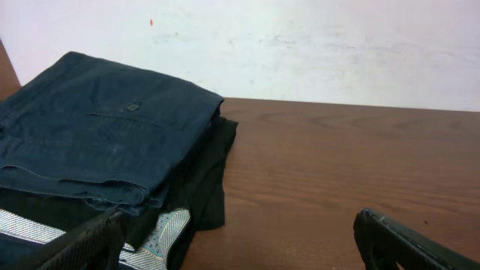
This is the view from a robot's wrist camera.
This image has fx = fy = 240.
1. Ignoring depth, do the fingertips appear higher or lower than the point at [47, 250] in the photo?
Higher.
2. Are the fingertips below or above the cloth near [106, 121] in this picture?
Below.
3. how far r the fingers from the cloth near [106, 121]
24.7 cm.
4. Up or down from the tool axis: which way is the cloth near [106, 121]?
Down.
